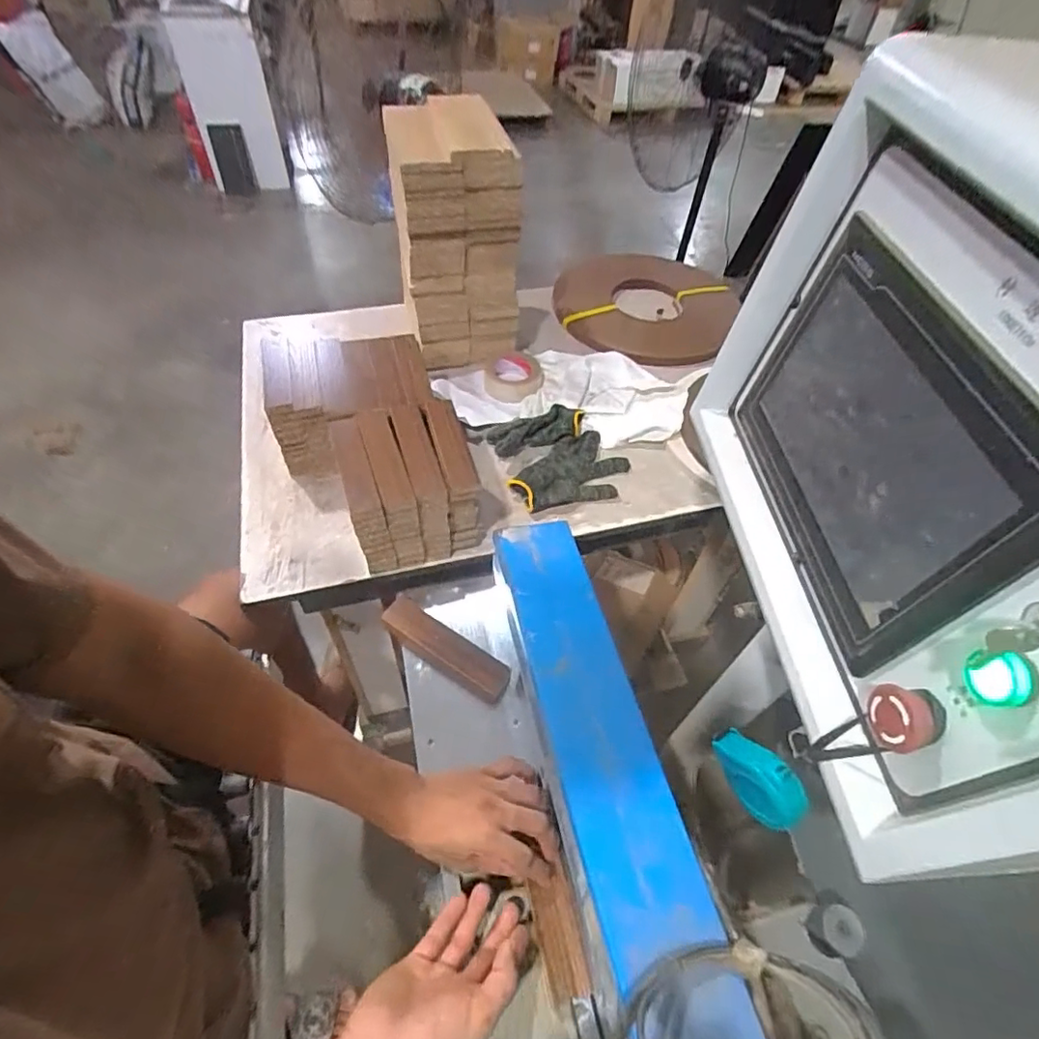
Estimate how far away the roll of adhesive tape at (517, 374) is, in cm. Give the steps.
Edges: (484, 377), (543, 377)
Real size ~ 11.0 cm
Size in the image = 543 - 484 = 59 px
Focal length ~ 560 px
Distance = focal length * real size / size in the image = 560 * 11.0 / 59 = 104.4 cm
